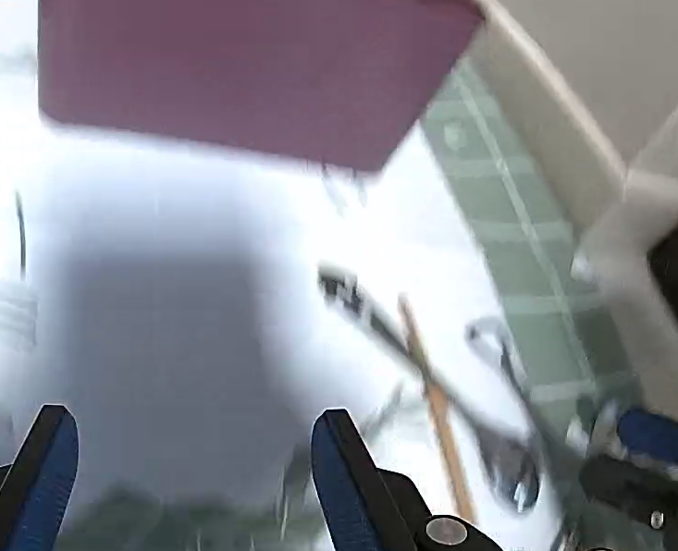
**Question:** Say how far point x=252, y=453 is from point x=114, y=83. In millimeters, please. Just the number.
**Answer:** 160

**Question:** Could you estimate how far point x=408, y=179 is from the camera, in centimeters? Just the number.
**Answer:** 30.7

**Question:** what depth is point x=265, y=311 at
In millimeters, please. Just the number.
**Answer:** 220

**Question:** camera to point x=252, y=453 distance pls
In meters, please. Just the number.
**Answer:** 0.186

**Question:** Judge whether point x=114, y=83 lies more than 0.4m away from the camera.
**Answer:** no

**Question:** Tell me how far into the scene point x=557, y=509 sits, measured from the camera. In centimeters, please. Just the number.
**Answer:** 22.4

